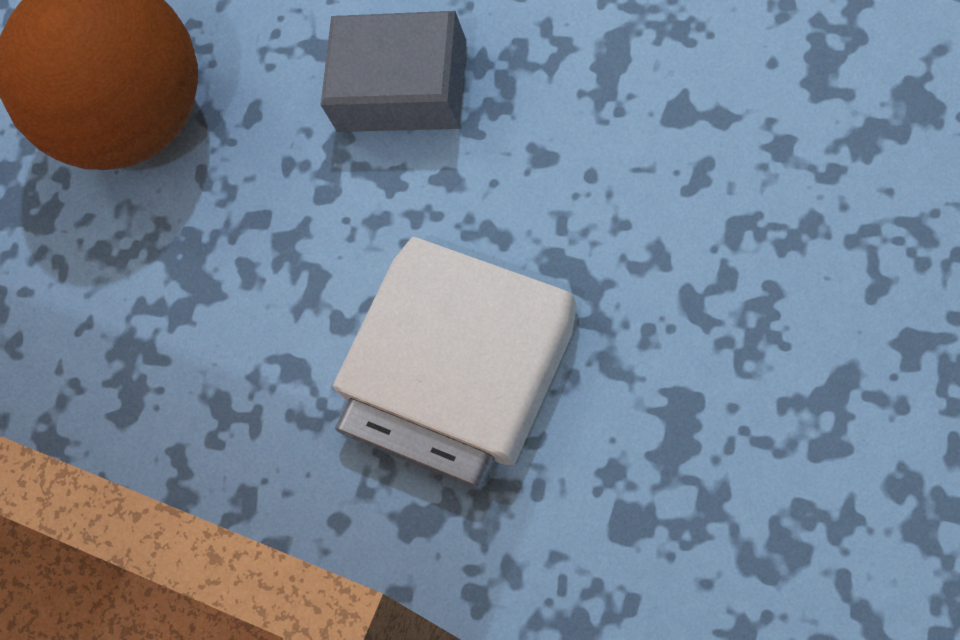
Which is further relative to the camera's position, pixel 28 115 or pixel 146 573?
pixel 28 115

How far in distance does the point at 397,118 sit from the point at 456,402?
0.223ft

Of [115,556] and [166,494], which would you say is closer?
[115,556]

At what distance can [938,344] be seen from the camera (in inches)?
10.56

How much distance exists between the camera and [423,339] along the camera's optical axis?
0.912 feet

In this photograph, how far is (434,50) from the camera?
29.5 centimetres

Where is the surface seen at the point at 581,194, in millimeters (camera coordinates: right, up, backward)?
(22, 27, -293)

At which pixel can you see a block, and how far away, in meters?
(394,71), 0.295 meters

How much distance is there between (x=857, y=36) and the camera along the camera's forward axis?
0.294 m

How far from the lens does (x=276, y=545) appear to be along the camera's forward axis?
0.918 ft

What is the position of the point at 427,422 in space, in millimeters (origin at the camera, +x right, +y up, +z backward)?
(-10, -20, -272)

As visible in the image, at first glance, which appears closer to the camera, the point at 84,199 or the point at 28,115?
the point at 28,115

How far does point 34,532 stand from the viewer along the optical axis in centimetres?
28.8

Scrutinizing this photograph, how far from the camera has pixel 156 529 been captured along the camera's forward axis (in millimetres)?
205

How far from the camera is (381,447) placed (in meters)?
0.275

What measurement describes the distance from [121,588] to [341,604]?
0.329 ft

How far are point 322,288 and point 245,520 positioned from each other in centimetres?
5.2

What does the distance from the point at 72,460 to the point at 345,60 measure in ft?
0.343
